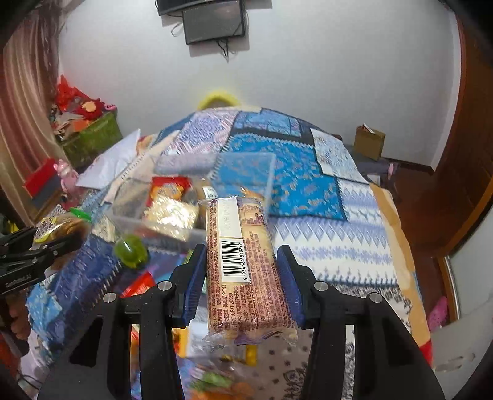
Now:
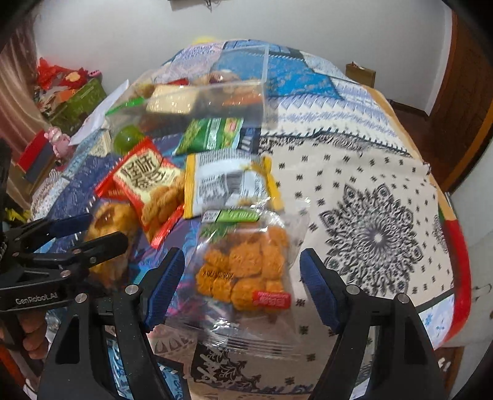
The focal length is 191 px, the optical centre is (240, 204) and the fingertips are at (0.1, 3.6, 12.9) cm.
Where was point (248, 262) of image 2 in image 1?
out of view
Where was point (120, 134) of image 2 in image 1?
[121, 242]
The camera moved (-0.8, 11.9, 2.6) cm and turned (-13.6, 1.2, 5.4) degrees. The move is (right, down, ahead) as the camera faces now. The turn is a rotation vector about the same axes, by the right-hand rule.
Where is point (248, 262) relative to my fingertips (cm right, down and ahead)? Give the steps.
Match in image 1: out of view, so can't triangulate
Depth by eye ≈ 10.7 cm
Right of the camera ≈ 0.5 cm
Down from the camera ≈ 3.4 cm
From the fingertips = (right, down, depth) − fingertips = (0.5, 3.4, 10.7) − (0.1, 3.6, 12.9) = (0.4, -0.2, -2.2) cm
If I closed now, would that point be between the fingertips? yes
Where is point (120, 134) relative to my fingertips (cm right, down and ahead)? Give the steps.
Match in image 1: (121, 242)
Lens distortion: too large to triangulate
Depth by eye ≈ 21.9 cm
Right of the camera ≈ -17.2 cm
Down from the camera ≈ -9.9 cm
From the fingertips = (right, down, depth) − fingertips = (-17.2, -9.9, 21.9) − (0.1, 3.6, 12.9) = (-17.3, -13.5, 9.0) cm
If I closed now, would that point be between the fingertips? no
